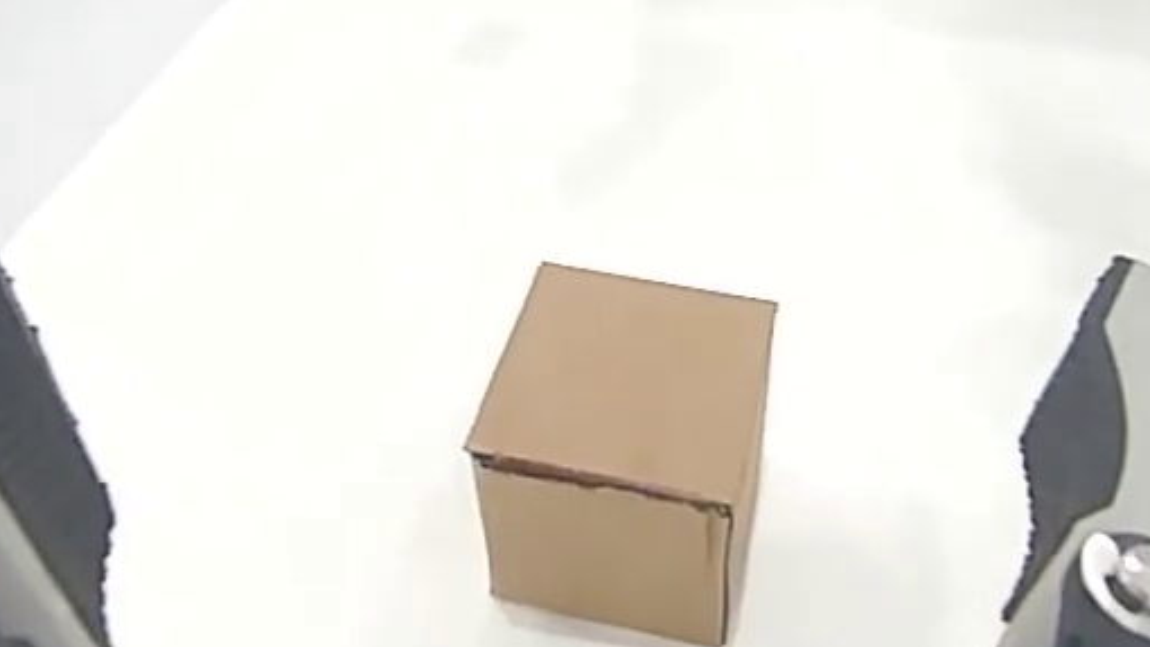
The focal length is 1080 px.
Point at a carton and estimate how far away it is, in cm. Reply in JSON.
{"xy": [623, 442], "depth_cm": 31.4}
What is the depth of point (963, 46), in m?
0.57
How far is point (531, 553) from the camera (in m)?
0.34
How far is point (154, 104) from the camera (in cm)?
60.1
